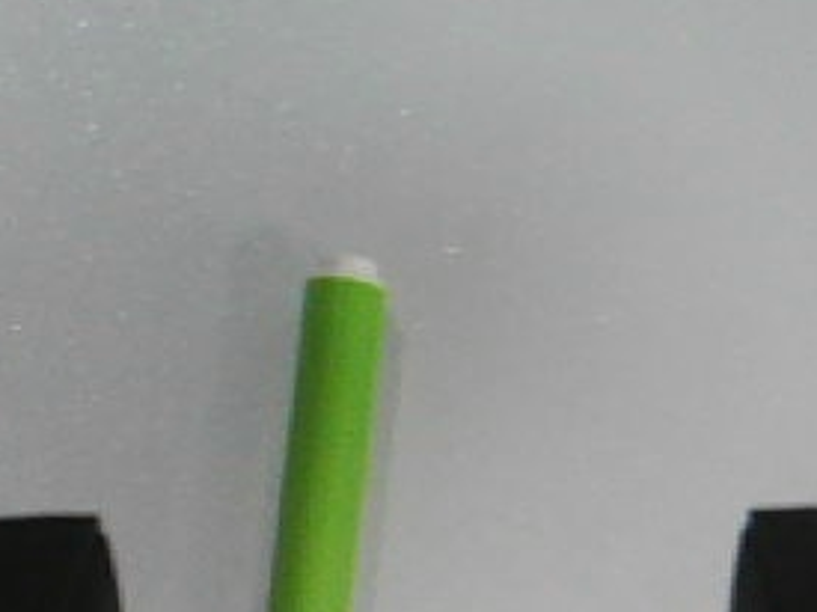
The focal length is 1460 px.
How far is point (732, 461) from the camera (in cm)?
29.2
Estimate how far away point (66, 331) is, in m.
0.294
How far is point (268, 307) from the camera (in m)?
0.297
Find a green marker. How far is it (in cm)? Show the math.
Pixel: (346, 301)
Opposite edges: (272, 593), (351, 603)
Apparent span = √((351 - 272)² + (603 - 593)²) = 80 px
Physical span ≈ 1.5 cm
Depth = focal length × physical span / apparent span = 1460 × 1.5 / 80 = 27.4 cm
